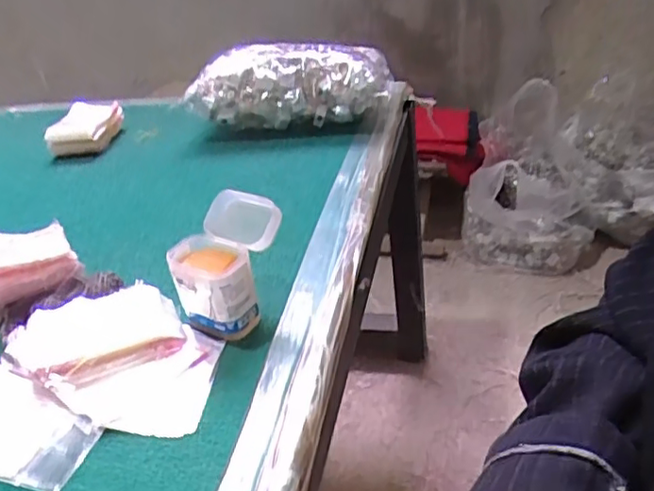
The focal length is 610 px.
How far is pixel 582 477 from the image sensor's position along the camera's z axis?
24.4cm

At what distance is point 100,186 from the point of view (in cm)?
80.9

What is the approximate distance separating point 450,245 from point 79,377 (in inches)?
50.63

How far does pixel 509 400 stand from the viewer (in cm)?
111.5

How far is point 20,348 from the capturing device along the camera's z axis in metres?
0.480

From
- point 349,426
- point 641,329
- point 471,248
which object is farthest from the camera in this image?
point 471,248

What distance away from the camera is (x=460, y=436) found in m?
1.085

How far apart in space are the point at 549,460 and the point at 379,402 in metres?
0.968

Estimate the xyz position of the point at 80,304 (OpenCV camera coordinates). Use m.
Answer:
(-0.209, 0.050, 0.517)

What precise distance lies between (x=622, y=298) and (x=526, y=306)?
109.6cm

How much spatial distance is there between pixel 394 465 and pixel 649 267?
854 millimetres

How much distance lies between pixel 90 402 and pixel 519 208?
1.110 metres

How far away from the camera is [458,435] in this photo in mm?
1090

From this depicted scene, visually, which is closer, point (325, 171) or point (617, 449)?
point (617, 449)

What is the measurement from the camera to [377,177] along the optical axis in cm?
70.1

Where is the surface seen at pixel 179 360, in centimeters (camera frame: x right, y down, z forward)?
(-11.7, 9.1, 48.7)

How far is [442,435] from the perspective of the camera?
1100mm

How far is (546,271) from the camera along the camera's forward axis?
58.13 inches

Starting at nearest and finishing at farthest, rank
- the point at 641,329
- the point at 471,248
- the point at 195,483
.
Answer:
1. the point at 641,329
2. the point at 195,483
3. the point at 471,248

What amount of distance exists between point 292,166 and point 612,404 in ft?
1.804

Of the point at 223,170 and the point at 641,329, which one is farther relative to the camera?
the point at 223,170

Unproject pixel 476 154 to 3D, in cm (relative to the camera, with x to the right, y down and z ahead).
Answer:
(37.5, -22.9, 153.7)

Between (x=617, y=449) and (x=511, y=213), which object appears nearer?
(x=617, y=449)
